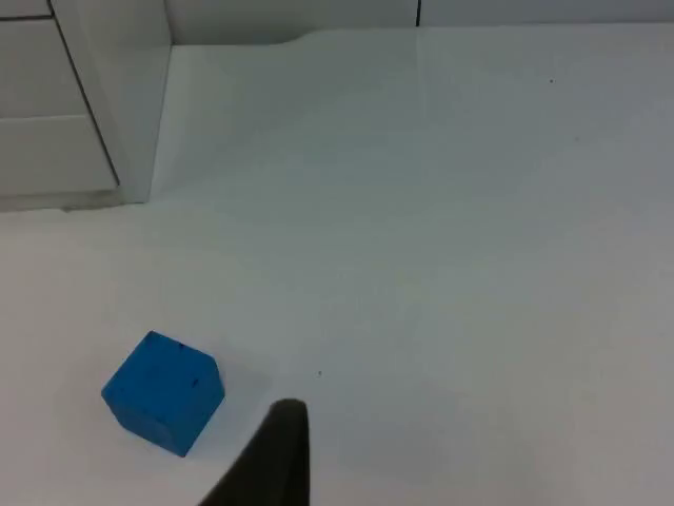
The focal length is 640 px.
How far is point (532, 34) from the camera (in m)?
0.699
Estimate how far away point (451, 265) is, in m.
0.500
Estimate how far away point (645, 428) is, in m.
0.412
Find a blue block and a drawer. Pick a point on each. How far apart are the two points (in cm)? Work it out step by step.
Blue block: at (164, 392), depth ≈ 38.1 cm
Drawer: at (50, 155), depth ≈ 49.7 cm
Offset across the image ≈ 20.0 cm
Depth offset = 49.7 - 38.1 = 11.6 cm
Distance = √(offset across the image² + depth offset²) = √(20.0² + 11.6²) = 23.1 cm
